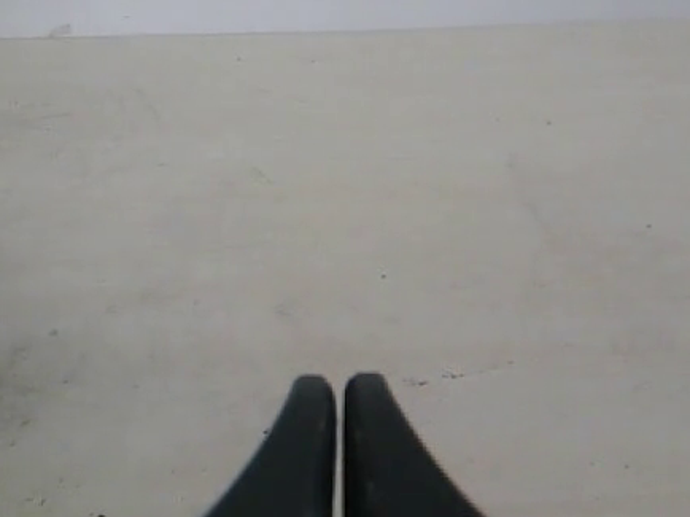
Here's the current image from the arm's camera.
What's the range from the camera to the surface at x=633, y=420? 33.7 cm.
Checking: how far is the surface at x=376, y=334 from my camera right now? 37.9 cm.
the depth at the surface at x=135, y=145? 52.1 cm.
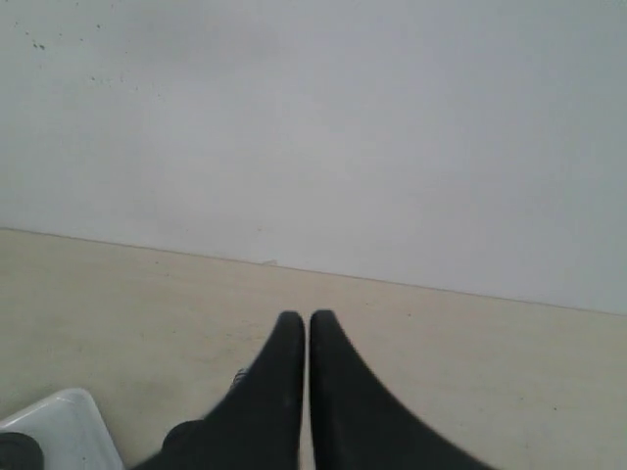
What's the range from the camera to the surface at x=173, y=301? 69.5 cm.
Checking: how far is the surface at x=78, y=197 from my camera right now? 76.0 cm.
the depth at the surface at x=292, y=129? 59.9 cm.
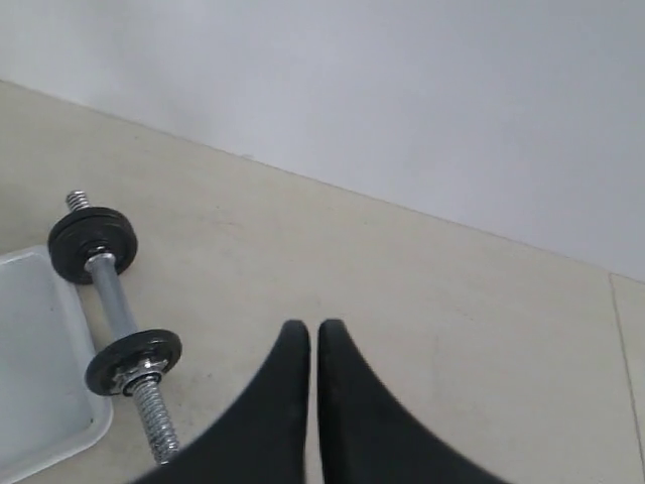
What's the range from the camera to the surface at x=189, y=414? 52.1 cm.
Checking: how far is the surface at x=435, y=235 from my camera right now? 75.7 cm.
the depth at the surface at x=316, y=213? 74.9 cm.
